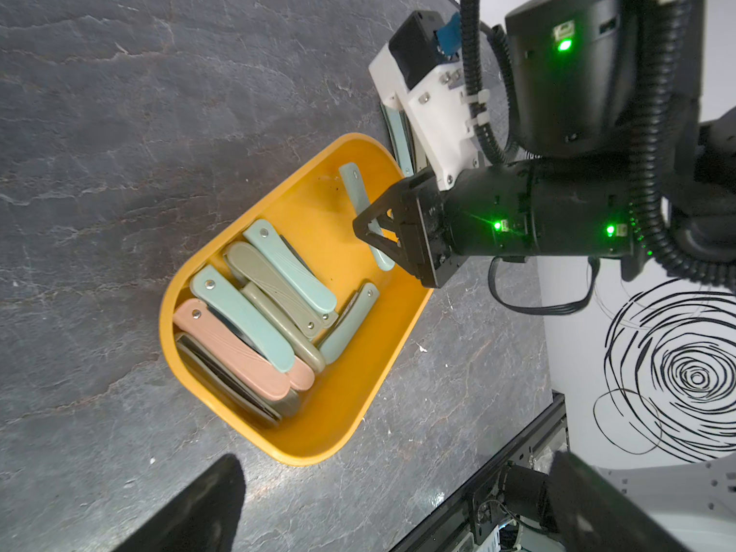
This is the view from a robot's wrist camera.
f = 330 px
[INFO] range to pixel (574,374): 0.680 meters
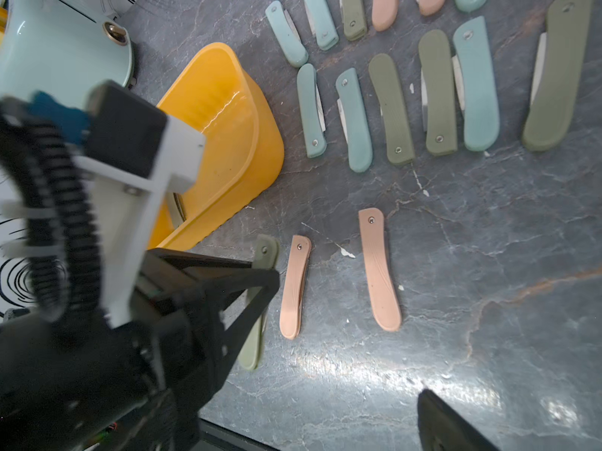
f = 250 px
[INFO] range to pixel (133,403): 0.114 meters
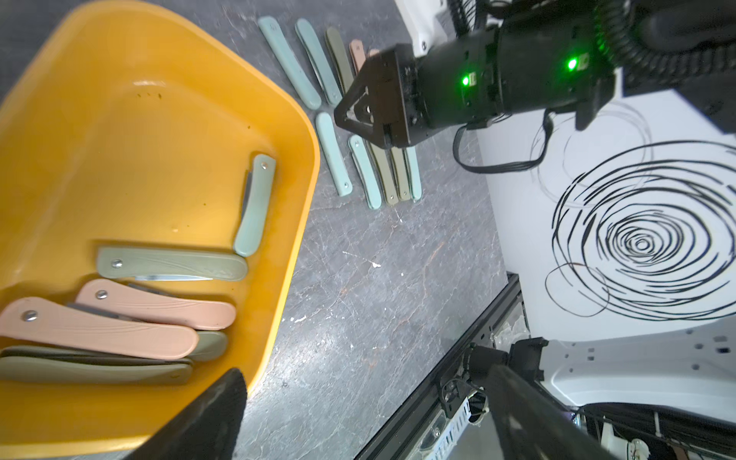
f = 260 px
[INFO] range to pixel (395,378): 0.359 meters
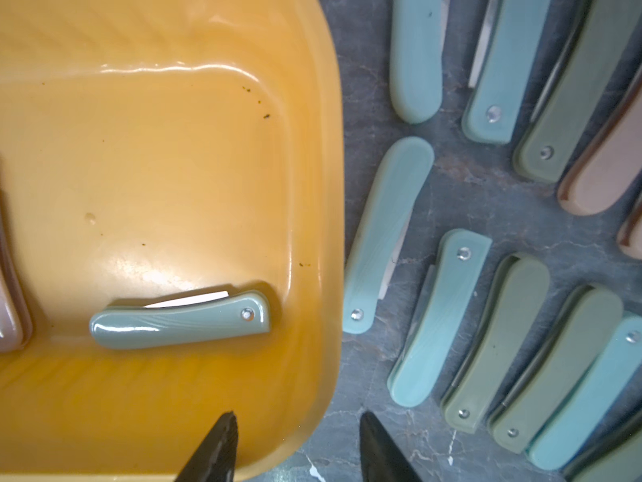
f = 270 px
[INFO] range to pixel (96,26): 0.109 meters
